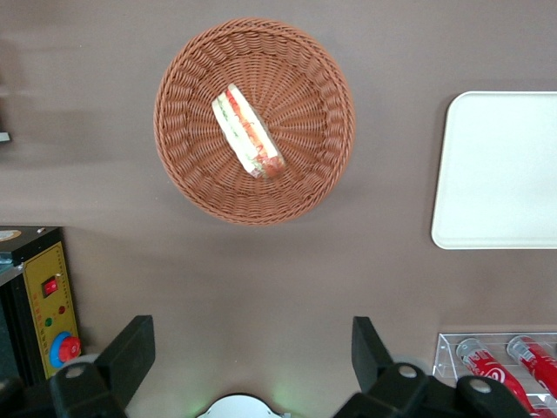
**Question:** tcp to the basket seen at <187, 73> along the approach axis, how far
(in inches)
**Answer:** 14.3

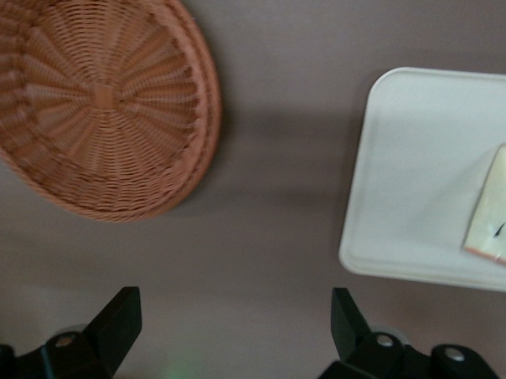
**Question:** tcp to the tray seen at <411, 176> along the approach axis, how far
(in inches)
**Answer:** 9.3

